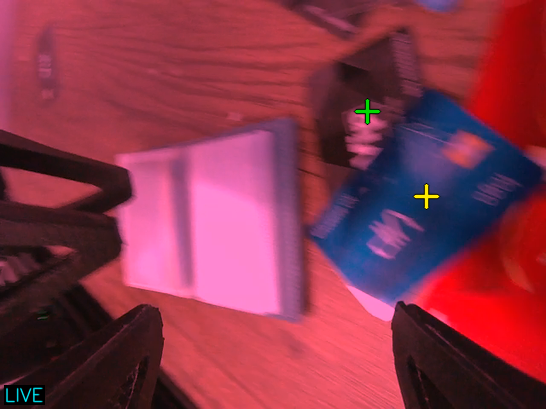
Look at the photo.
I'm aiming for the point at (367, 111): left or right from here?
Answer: right
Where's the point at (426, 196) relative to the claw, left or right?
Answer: right
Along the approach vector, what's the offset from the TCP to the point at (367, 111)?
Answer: 3.1 inches
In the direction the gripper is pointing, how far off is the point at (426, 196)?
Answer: 2.0 inches
